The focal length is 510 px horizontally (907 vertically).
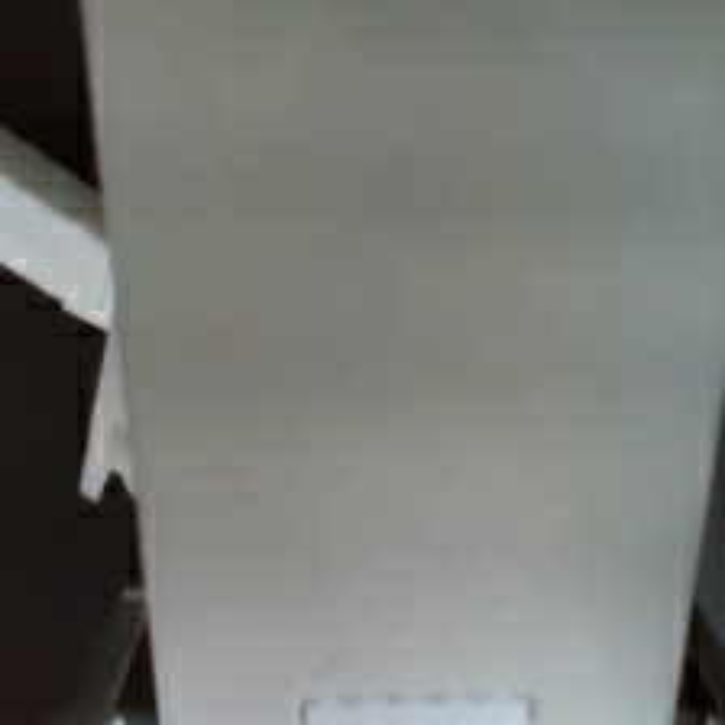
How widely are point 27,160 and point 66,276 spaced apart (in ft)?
0.111

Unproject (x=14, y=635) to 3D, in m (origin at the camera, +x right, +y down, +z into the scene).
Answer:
(-0.190, 0.085, 0.275)

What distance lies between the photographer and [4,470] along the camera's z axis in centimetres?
25.6

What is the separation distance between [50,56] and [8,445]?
110mm

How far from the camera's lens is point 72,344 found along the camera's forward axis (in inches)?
9.63

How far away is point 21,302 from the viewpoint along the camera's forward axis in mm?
239

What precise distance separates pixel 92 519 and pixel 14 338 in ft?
0.202

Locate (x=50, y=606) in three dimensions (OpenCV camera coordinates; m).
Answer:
(-0.169, 0.075, 0.273)

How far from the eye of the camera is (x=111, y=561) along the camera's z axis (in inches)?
10.55

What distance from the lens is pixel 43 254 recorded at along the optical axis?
218 mm

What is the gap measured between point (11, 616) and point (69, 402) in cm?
8.3

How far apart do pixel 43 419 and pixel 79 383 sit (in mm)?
22

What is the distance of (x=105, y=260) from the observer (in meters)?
0.220

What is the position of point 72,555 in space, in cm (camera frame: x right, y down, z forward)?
(-15.3, 5.8, 26.7)

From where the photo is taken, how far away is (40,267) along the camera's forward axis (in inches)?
8.63

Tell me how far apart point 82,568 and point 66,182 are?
0.378 feet

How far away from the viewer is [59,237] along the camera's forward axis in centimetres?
21.7

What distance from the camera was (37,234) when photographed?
0.217 metres
